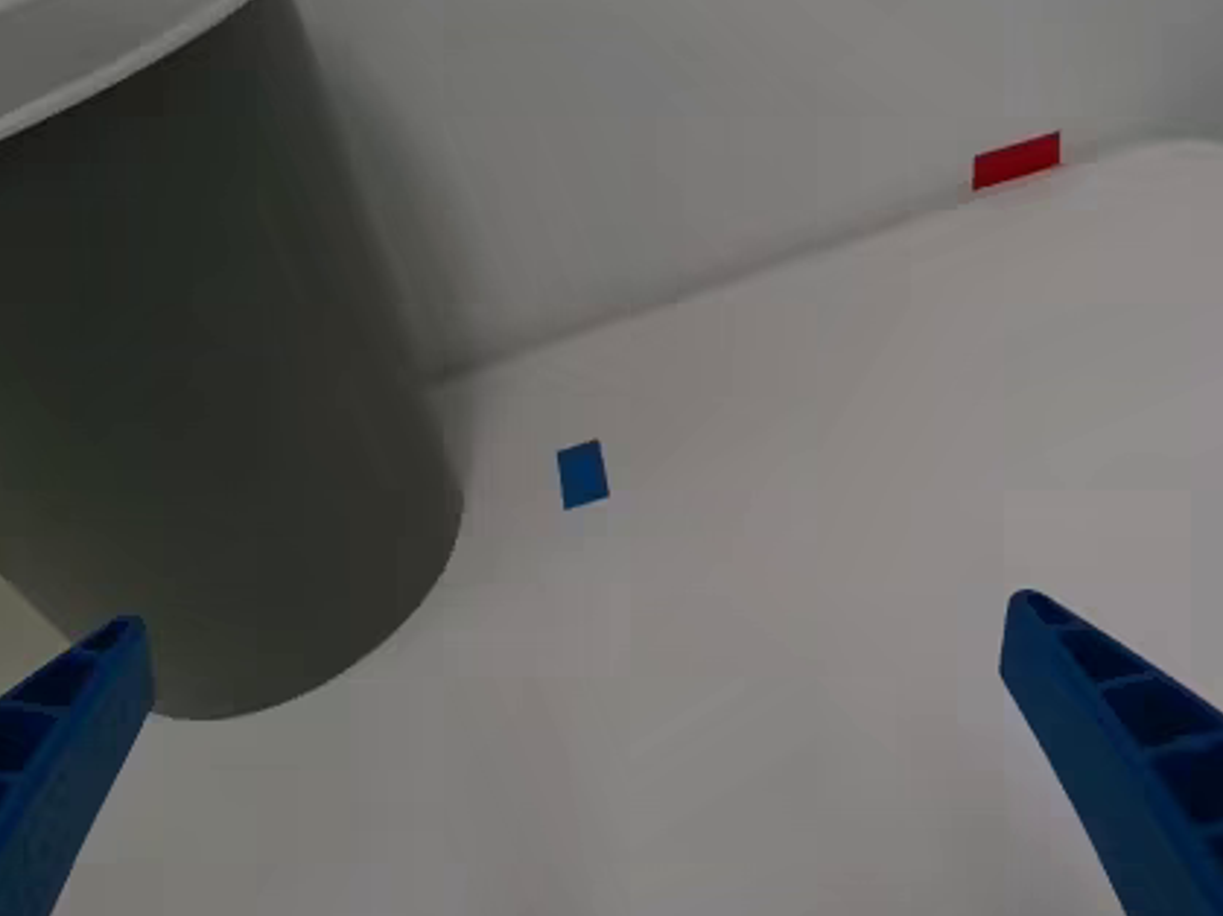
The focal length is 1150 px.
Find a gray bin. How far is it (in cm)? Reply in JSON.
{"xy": [144, 366], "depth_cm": 33.0}
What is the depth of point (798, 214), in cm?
54.9
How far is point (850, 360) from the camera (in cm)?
47.6
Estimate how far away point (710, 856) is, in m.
0.314
